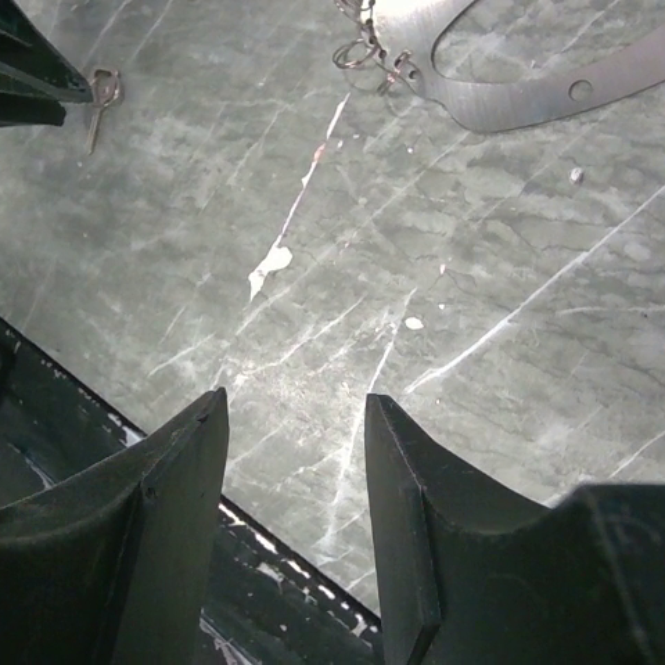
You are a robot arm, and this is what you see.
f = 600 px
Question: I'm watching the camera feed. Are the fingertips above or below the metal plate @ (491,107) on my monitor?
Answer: below

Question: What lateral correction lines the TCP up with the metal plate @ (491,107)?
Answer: 0.082 meters to the right

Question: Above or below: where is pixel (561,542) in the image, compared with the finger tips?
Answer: below

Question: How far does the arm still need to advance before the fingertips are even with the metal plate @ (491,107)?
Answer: about 0.168 meters

